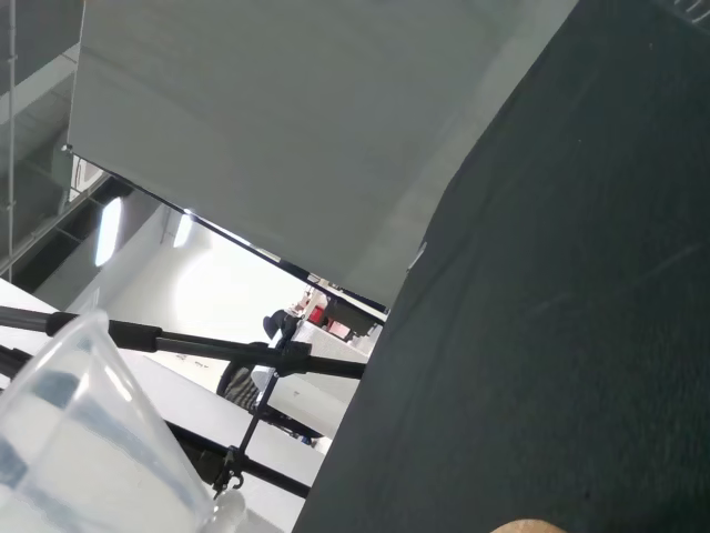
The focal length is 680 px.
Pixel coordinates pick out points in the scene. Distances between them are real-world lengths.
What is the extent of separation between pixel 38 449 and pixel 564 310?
220 millimetres

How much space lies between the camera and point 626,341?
0.218 metres

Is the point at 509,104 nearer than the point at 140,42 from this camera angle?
Yes

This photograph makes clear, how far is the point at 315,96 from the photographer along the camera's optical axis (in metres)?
1.535

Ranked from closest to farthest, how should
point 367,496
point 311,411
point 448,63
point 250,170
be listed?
point 367,496
point 448,63
point 250,170
point 311,411

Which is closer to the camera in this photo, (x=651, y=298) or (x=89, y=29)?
(x=651, y=298)

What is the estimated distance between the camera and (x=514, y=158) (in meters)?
0.572

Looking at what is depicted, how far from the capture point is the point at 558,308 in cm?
29.0

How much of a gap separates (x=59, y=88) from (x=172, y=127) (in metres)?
4.130

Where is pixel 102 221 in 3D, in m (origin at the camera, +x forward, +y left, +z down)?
(6.239, 2.336, -0.423)

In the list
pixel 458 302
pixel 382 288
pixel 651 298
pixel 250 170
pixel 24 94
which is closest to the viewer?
pixel 651 298

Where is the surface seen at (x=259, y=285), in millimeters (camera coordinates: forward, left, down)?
(6463, 947, 174)

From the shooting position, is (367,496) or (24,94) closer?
(367,496)

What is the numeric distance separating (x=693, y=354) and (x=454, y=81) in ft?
4.268

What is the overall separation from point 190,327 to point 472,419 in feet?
20.372

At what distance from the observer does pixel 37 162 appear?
542.3cm

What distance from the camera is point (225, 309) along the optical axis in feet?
20.909

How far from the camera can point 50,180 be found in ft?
18.639

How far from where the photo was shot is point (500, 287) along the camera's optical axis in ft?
1.291

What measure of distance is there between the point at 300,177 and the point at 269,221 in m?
0.244

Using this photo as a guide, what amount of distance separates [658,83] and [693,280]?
0.533 feet

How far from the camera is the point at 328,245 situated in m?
1.991

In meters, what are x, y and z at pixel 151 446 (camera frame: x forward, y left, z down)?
(0.126, 0.038, 0.033)
